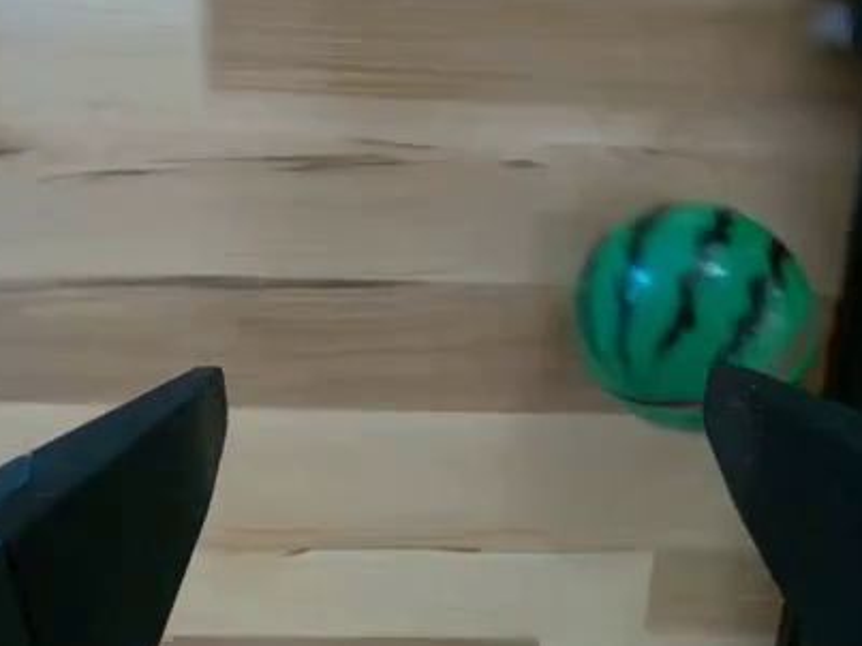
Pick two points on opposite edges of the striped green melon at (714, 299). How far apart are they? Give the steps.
Actual size: about 5.9 cm
Opposite edges: (588, 364), (796, 258)
Size in pixels = sqrt((796 - 588)^2 + (364 - 258)^2) = 233 px
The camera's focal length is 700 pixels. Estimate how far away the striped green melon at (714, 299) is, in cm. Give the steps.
Distance from the camera = focal length * actual size / size in pixels = 700 * 5.9 / 233 = 17.7 cm
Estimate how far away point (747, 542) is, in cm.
25.4
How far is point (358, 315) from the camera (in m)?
0.22
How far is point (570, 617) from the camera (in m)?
0.26
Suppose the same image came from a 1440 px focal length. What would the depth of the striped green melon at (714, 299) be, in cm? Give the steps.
Distance from the camera = focal length * actual size / size in pixels = 1440 * 5.9 / 233 = 36.5 cm
